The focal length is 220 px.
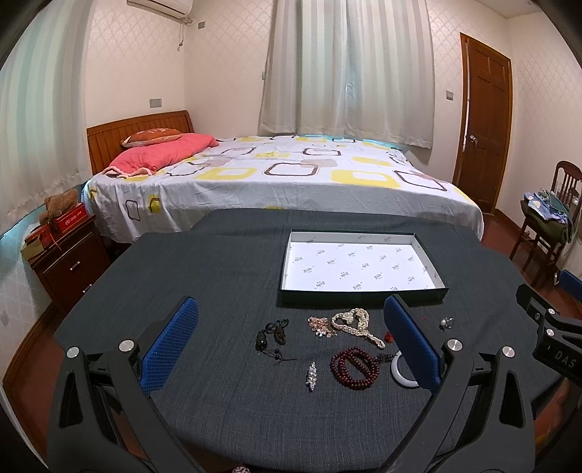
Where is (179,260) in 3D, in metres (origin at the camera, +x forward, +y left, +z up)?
(0.498, 0.274, -0.062)

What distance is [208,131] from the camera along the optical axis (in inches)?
83.37

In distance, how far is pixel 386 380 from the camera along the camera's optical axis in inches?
9.85

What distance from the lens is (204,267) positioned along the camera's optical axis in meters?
0.478

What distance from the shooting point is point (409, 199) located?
710mm

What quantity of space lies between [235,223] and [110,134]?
1.370m

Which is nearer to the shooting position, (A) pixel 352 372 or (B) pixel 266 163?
(A) pixel 352 372

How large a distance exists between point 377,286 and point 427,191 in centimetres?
52.5

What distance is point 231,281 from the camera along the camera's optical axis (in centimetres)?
44.3

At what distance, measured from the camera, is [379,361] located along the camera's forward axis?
0.916 ft

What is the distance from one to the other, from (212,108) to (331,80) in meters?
1.235

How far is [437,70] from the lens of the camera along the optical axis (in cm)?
140.0

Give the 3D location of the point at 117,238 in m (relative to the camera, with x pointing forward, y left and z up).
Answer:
(0.988, 0.981, -0.021)

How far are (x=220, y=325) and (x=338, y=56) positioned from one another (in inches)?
84.40

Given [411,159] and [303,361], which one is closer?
[303,361]

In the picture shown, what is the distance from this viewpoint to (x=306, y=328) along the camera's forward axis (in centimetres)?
34.5

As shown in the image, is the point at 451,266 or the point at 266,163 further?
the point at 266,163
